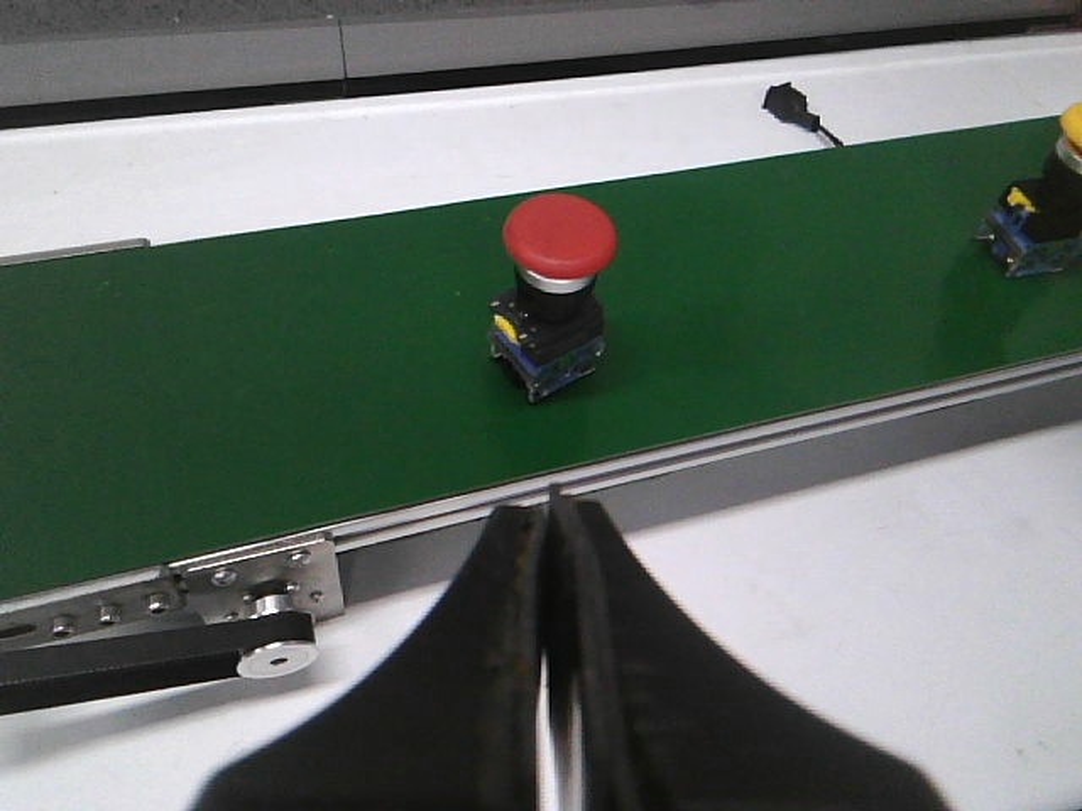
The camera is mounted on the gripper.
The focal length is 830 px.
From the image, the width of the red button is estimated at 36 millimetres.
